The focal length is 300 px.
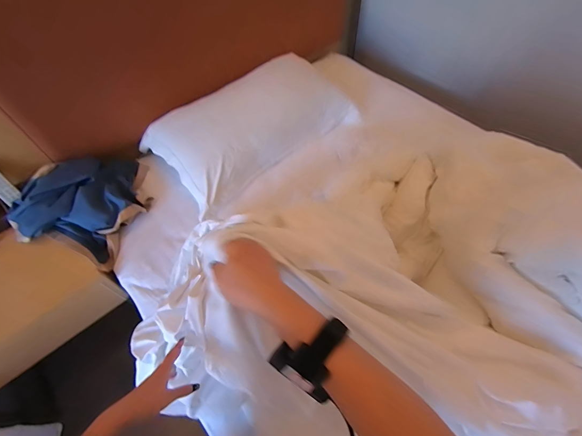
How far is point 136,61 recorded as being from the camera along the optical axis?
952 mm

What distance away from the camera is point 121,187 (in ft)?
3.371

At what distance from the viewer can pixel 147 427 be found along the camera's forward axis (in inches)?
37.85

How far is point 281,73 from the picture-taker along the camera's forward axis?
3.890ft

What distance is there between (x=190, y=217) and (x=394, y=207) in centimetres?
64.2

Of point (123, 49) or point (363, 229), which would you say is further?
point (123, 49)

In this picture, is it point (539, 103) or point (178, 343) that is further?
point (539, 103)

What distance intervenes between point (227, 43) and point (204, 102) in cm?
37.2

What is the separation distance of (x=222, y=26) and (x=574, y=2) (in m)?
1.469

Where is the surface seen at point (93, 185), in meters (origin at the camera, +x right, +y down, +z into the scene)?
(-0.627, -0.103, 0.956)

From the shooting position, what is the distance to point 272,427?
24.17 inches

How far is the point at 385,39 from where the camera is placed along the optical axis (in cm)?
171.1

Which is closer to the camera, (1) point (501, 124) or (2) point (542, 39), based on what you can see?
(2) point (542, 39)

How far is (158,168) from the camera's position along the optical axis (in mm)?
1122

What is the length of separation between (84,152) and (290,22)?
1061mm

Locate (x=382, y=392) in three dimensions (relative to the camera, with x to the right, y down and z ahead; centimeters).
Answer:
(7.3, 13.9, 23.4)

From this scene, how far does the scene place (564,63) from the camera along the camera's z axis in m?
1.351

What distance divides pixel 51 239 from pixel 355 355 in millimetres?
1084

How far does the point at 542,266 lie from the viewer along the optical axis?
0.594 meters

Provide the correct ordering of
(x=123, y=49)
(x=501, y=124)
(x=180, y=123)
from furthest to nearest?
(x=501, y=124) > (x=180, y=123) > (x=123, y=49)

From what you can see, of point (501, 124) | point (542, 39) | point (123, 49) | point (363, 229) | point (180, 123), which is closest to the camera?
point (363, 229)

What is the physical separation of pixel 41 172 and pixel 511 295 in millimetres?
1305

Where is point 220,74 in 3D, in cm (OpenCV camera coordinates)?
(-30.3, -62.1, 130.5)
